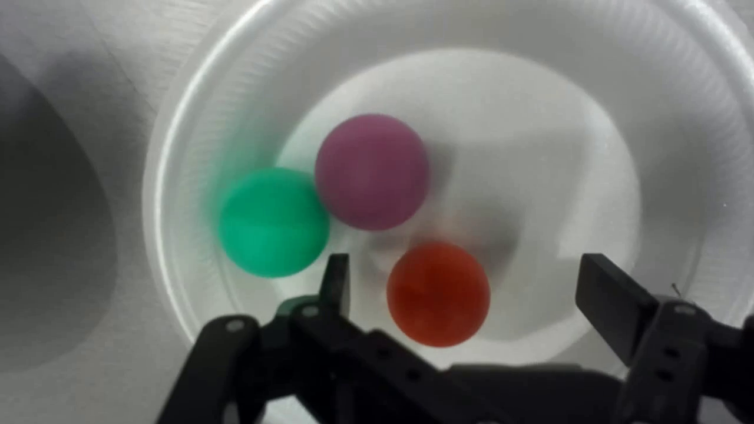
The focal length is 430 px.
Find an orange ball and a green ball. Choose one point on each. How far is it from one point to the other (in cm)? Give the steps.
Orange ball: at (439, 294), depth ≈ 16.7 cm
Green ball: at (275, 222), depth ≈ 15.4 cm
Gap across the image ≈ 6.6 cm
Depth gap = 16.7 - 15.4 = 1.3 cm
Distance = √(gap across the image² + depth gap²) = √(6.6² + 1.3²) = 6.7 cm
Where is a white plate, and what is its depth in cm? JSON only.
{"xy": [168, 177], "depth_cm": 15.9}
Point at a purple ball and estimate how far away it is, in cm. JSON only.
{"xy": [371, 171], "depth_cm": 14.0}
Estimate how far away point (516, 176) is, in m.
0.176
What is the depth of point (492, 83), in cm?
16.2
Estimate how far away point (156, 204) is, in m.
0.161
